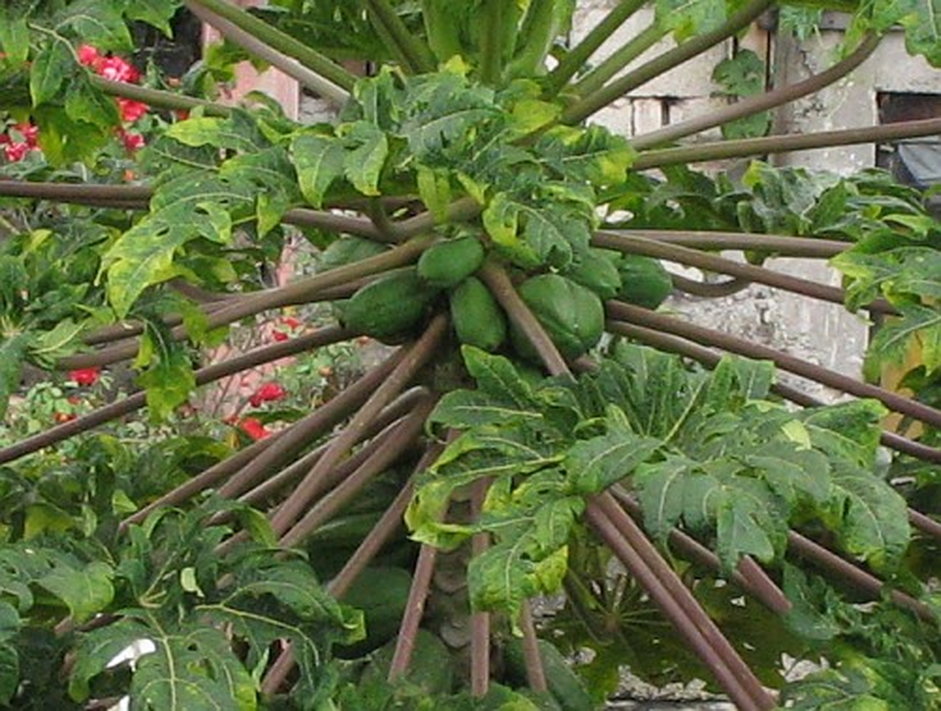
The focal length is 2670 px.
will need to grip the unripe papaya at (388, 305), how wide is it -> The unripe papaya at (388, 305): about 0.09 m.
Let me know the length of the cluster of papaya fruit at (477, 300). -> That's around 0.47 m.
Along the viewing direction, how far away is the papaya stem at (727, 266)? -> Roughly 3.76 m from the viewpoint.
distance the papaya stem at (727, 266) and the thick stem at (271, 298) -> It's about 0.65 m.
